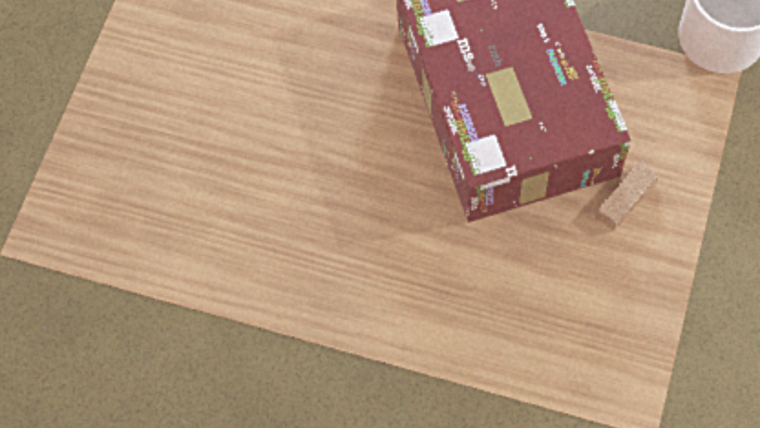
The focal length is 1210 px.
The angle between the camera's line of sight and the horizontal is 67 degrees.
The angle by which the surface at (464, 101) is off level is 0 degrees.
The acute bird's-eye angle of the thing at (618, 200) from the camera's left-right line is 48 degrees.
